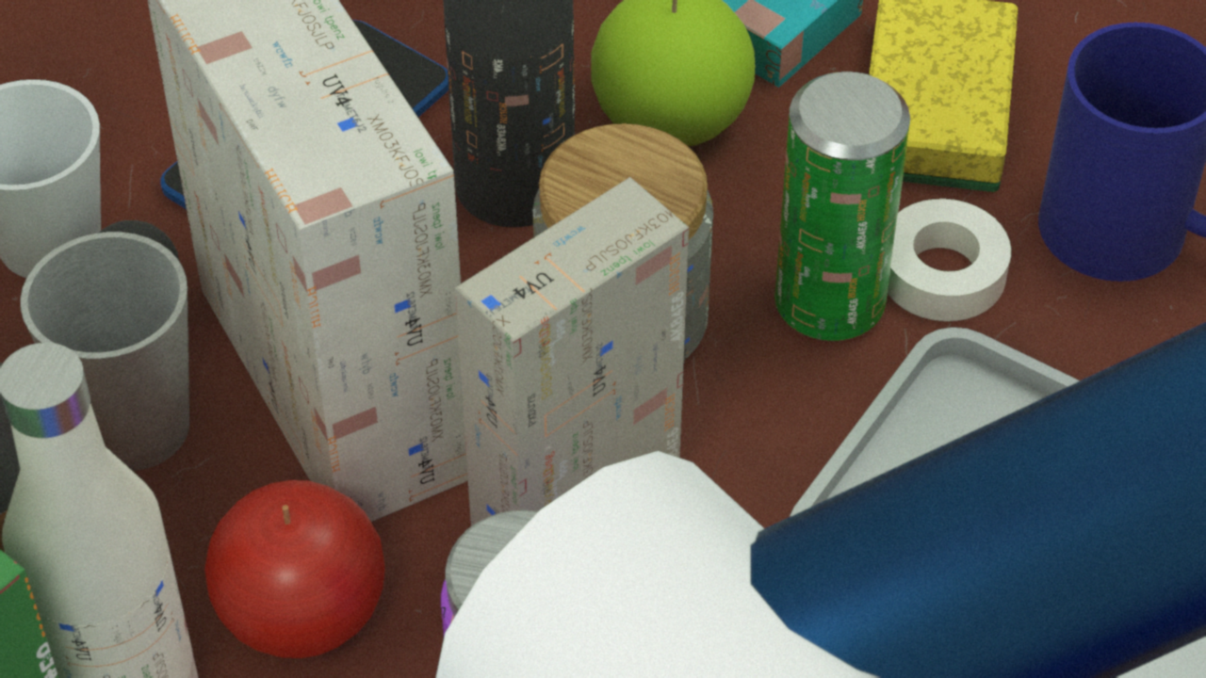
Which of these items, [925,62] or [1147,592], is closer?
[1147,592]

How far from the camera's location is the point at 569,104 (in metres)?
1.223

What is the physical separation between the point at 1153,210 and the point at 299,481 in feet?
1.377

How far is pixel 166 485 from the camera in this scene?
1.165m

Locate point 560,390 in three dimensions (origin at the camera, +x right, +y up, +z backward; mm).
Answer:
(-17, -21, -1041)

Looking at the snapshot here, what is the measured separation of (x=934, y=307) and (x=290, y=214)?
36.0cm

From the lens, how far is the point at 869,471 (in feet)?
3.827

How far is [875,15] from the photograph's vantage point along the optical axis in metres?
1.358

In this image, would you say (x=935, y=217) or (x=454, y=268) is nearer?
(x=454, y=268)

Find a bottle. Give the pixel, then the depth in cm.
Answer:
[87, 531], 95.2 cm

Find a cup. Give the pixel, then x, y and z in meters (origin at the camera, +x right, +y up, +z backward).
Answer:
[116, 314], at (-0.220, 0.011, -1.165)

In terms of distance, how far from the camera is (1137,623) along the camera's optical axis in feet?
2.230

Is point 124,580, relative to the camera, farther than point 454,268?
No

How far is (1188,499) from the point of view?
0.670 metres

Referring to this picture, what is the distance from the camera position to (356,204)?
3.265 ft

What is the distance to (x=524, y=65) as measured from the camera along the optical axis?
117.8 cm

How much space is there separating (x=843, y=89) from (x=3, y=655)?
445 millimetres

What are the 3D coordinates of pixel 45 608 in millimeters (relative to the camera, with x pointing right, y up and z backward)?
(-212, -103, -978)

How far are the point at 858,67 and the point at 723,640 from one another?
0.701 meters
